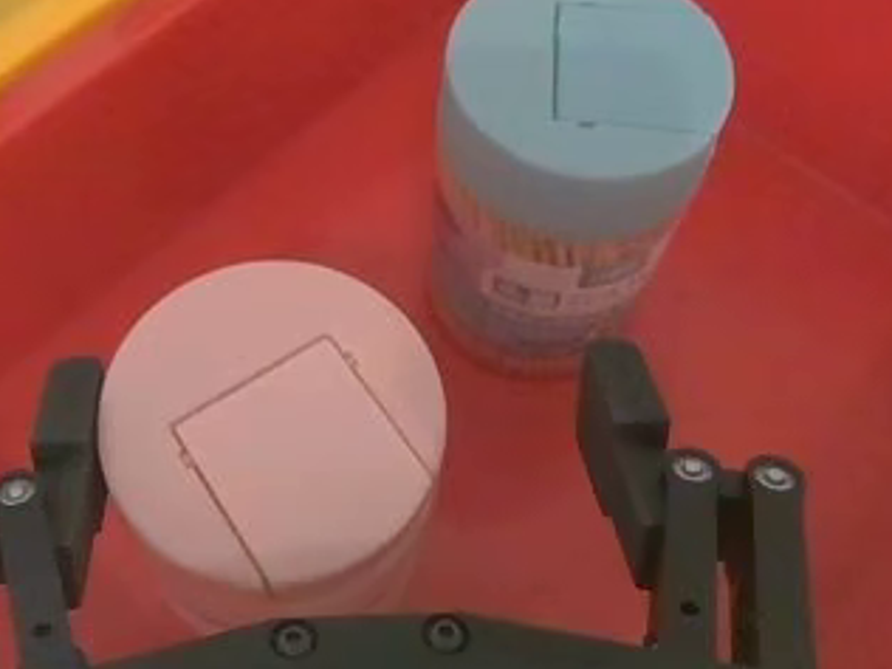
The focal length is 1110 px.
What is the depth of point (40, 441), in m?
0.16
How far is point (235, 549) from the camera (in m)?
0.14
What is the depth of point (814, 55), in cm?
24.4
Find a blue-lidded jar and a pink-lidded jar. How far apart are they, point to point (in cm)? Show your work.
Blue-lidded jar: pixel (577, 105), depth ≈ 17.9 cm
Pink-lidded jar: pixel (275, 427), depth ≈ 15.0 cm
Difference across the image ≈ 6.6 cm
Depth difference = 17.9 - 15.0 = 2.9 cm
Distance = √(difference across the image² + depth difference²) = √(6.6² + 2.9²) = 7.2 cm
